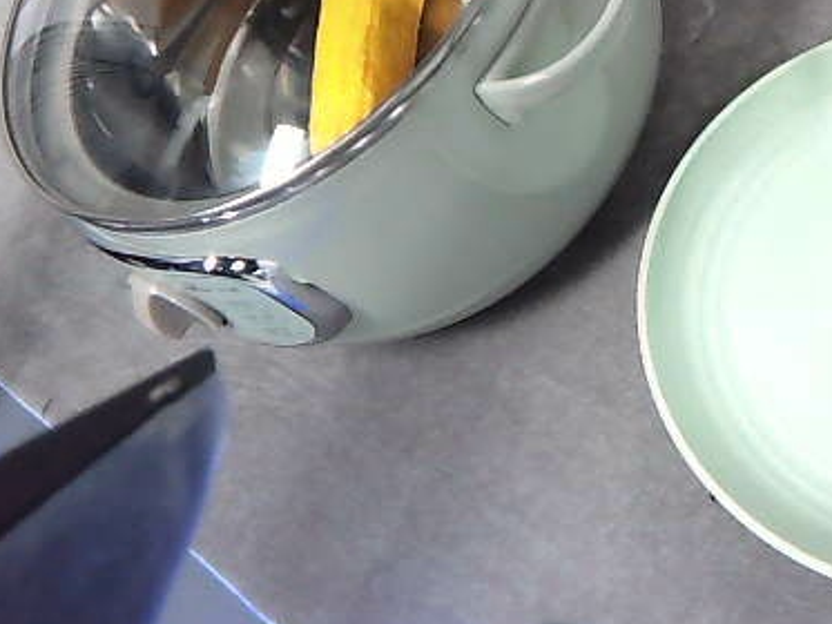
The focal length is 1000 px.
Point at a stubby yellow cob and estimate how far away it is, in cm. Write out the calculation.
Position in the image: (369, 30)
Endpoints: (317, 29), (414, 40)
Span in pixels = √((414 - 317)² + (40 - 29)²) = 98 px
Physical span ≈ 4.0 cm
Depth = focal length × physical span / span in pixels = 1000 × 4.0 / 98 = 40.8 cm
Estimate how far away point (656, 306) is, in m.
0.37
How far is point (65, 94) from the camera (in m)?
0.41
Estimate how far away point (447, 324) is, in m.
0.40
